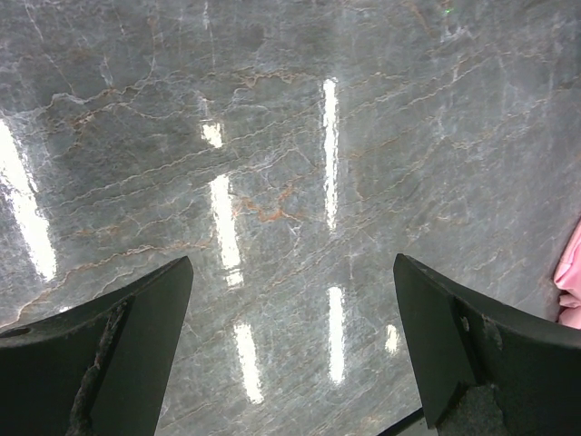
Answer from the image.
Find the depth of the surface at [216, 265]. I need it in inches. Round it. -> 9 inches
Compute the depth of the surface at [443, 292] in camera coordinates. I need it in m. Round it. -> 0.10 meters
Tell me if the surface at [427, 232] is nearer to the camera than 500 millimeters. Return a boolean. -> true
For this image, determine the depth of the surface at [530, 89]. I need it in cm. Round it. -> 32 centimeters
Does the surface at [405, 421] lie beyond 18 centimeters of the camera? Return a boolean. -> true
